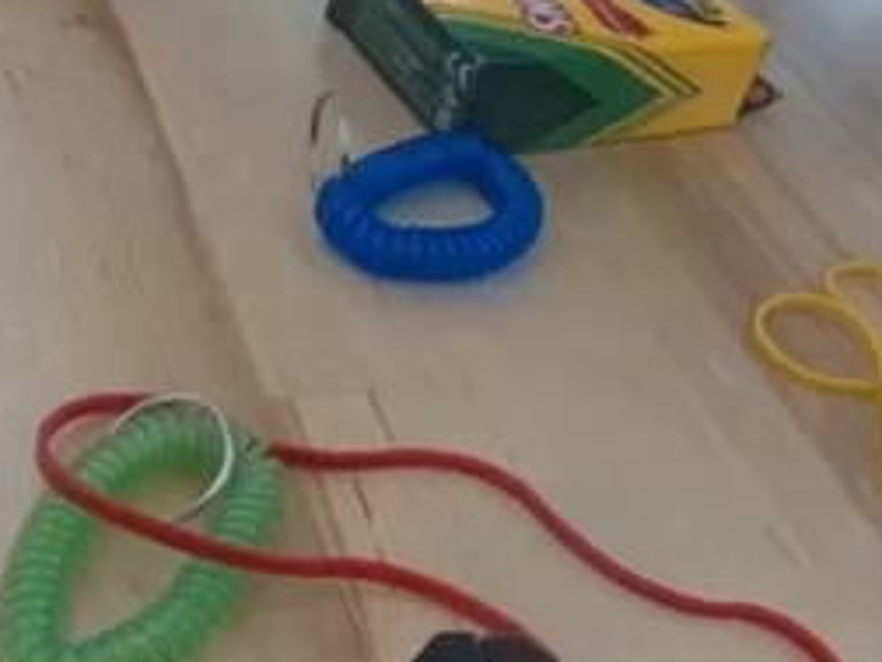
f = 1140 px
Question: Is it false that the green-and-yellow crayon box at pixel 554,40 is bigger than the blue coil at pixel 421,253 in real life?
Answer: No.

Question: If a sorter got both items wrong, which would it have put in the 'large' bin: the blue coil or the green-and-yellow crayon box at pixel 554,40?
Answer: The blue coil.

